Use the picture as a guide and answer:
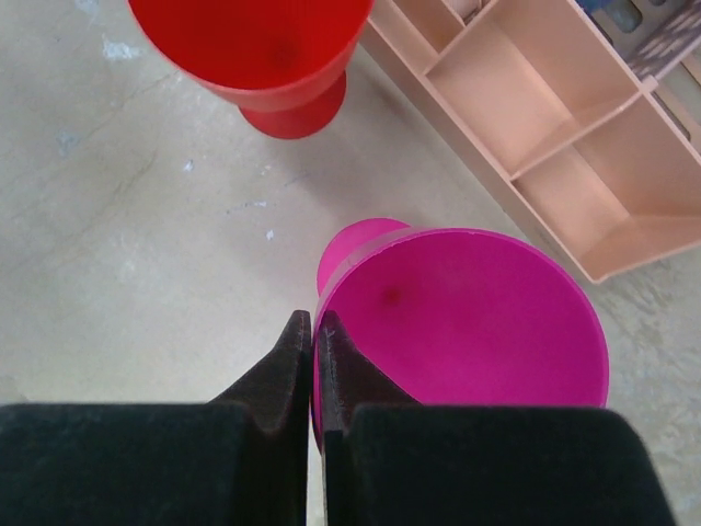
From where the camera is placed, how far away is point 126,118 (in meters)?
0.308

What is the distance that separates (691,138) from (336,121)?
0.762 ft

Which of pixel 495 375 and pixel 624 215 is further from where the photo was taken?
pixel 624 215

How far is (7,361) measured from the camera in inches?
12.66

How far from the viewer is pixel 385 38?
0.276m

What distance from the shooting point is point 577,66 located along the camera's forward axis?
0.259m

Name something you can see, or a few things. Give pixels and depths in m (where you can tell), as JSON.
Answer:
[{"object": "red glass", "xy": [257, 44]}, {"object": "bowl", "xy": [471, 318], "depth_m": 0.157}]

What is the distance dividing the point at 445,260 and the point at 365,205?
0.177 meters

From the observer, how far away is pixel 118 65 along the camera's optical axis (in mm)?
304

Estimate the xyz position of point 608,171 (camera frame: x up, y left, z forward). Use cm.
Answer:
(5.8, -16.3, 31.1)

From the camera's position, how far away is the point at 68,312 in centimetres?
32.0

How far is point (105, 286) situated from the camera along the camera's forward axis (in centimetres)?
32.0

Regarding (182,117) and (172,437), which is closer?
(172,437)

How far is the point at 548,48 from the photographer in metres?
0.265

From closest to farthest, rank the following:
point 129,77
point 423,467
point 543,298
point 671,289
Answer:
point 423,467 < point 543,298 < point 129,77 < point 671,289

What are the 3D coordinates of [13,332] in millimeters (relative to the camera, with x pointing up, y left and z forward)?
(-49, 240, 320)

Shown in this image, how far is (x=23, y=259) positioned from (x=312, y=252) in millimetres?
202

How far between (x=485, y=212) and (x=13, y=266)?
0.328 meters
